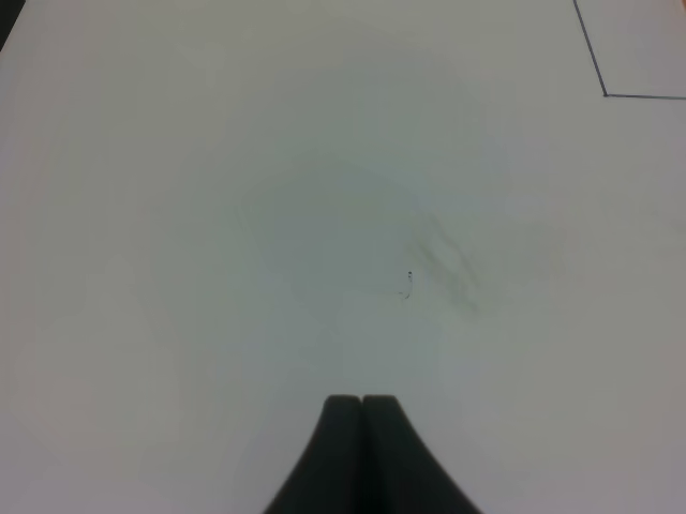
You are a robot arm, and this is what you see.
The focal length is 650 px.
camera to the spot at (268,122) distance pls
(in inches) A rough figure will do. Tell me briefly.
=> 19 in from the camera.
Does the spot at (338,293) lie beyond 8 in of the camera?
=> Yes.
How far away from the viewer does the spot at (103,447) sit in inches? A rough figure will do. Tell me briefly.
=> Around 14 in.
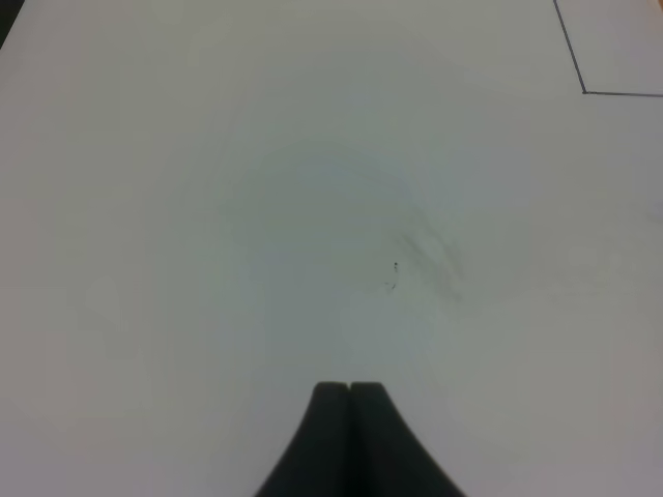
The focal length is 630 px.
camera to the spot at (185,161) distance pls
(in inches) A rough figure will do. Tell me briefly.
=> 18 in from the camera.
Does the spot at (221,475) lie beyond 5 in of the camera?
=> Yes.
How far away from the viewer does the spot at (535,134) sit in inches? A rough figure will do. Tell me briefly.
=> Around 19 in.
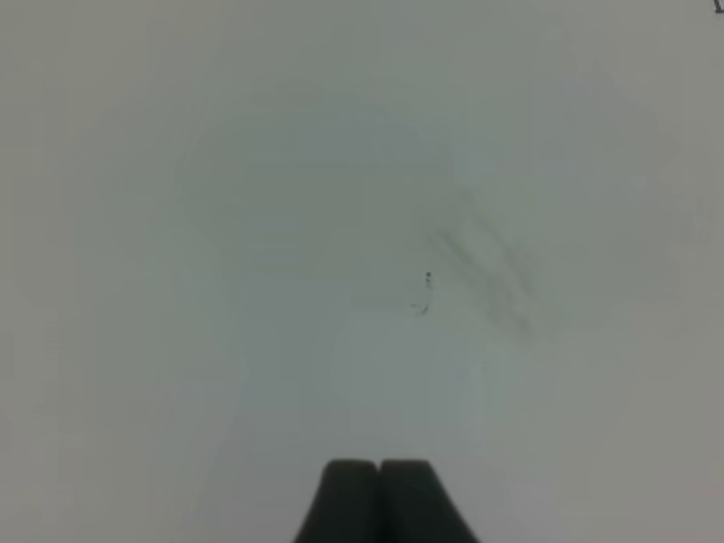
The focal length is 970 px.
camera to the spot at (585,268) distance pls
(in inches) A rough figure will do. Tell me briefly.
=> 16 in from the camera.
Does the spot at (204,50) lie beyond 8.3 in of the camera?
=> Yes.
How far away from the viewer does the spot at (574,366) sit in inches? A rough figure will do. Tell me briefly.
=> Around 16 in.
